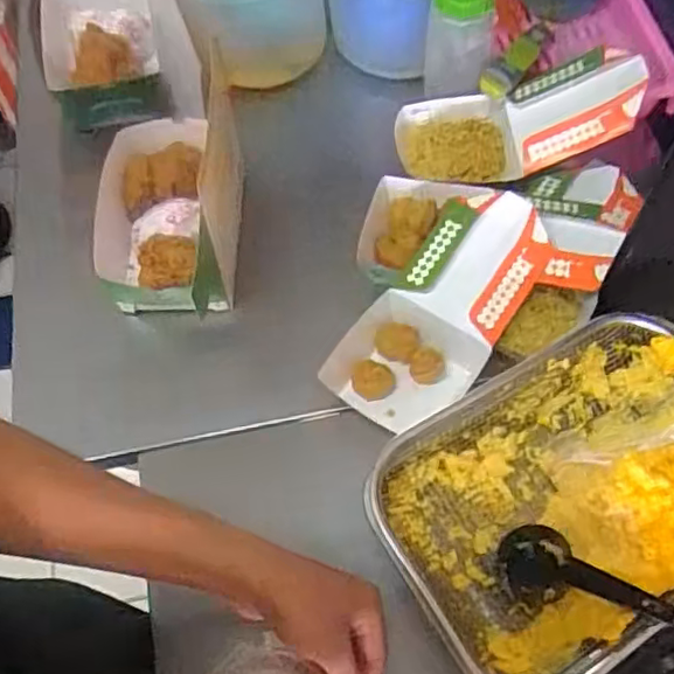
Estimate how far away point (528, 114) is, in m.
0.68
